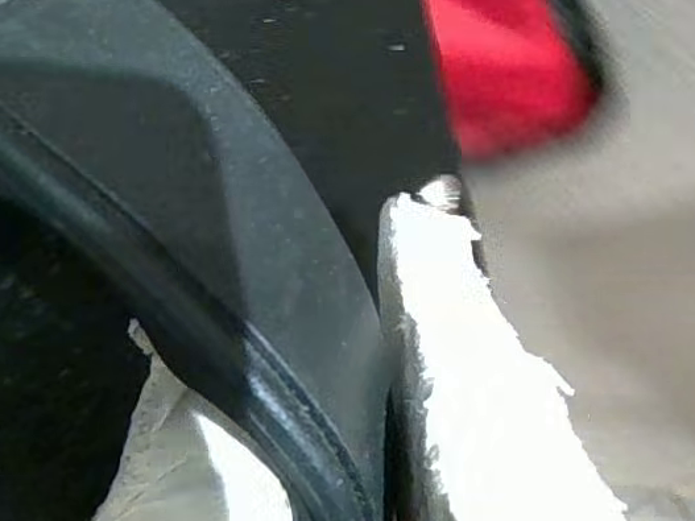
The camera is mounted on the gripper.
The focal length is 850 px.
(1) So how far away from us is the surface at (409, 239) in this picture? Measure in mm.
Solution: 129
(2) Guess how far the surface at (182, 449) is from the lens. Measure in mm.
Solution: 93
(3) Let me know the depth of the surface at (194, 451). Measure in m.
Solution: 0.093
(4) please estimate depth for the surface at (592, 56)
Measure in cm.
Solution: 28.9
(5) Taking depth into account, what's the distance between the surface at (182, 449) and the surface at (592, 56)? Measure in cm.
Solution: 23.6
